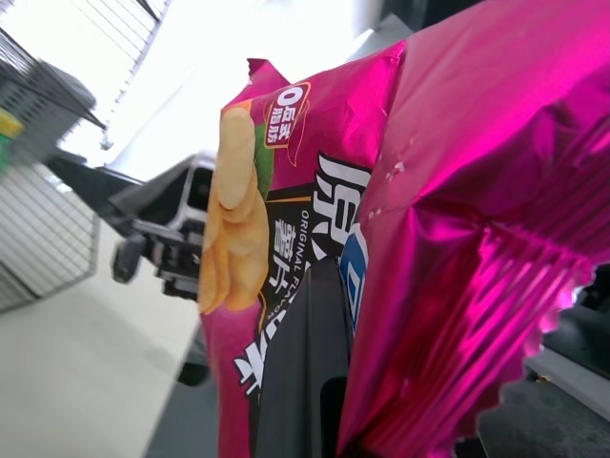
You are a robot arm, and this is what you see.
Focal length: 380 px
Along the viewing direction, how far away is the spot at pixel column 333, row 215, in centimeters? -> 9.9 centimeters
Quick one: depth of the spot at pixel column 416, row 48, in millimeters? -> 79 millimeters
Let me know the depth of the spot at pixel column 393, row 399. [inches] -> 2.5 inches
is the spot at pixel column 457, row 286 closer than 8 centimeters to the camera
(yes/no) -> Yes
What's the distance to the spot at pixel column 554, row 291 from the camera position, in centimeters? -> 6.0 centimeters
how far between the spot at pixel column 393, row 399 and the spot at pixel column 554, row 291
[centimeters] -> 3.2 centimeters
